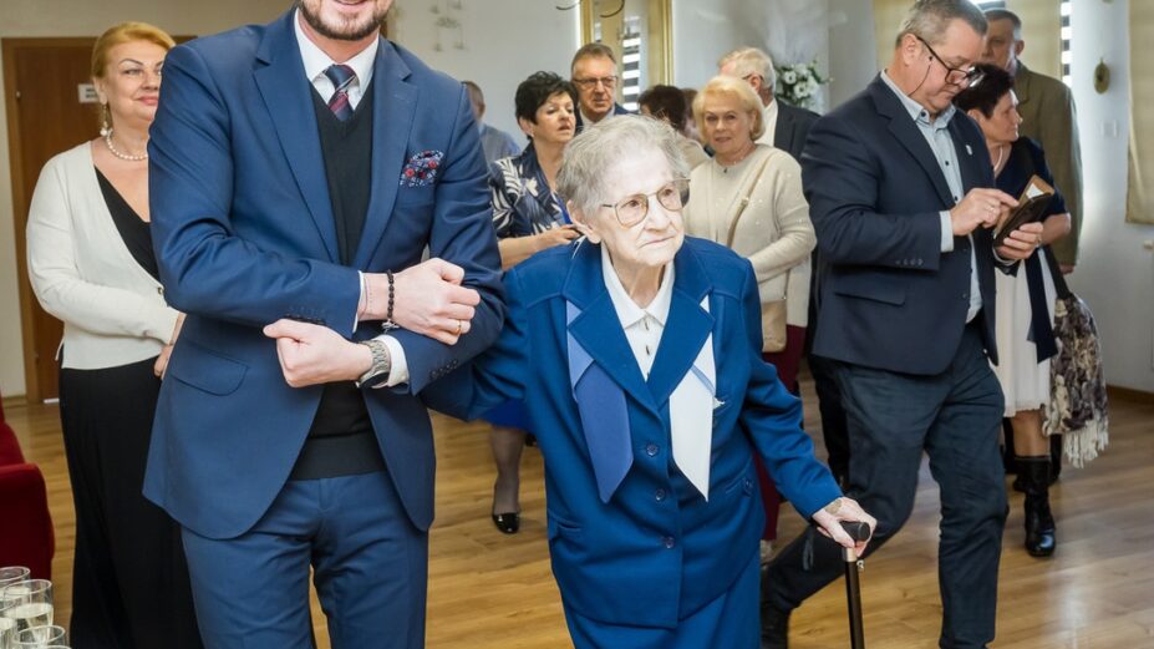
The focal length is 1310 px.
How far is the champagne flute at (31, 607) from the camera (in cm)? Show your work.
Endpoints: (29, 578), (29, 627)
Physical size ~ 7.9 cm
Apparent size = 627 - 578 = 49 px
Depth = focal length * physical size / apparent size = 1310 * 7.9 / 49 = 211.2 cm
